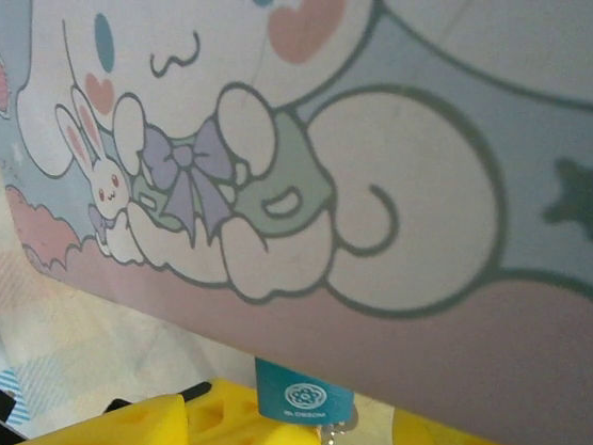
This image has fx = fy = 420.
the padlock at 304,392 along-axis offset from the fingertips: 1 cm
